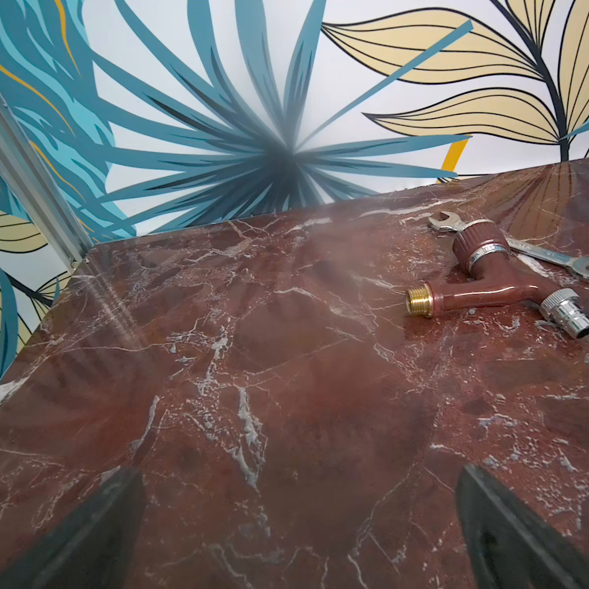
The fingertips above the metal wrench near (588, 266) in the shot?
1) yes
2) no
2
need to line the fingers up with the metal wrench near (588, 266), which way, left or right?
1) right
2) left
1
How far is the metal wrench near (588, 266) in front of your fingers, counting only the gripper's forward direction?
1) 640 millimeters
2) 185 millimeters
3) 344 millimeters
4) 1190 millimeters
2
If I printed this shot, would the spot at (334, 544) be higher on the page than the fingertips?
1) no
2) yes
1
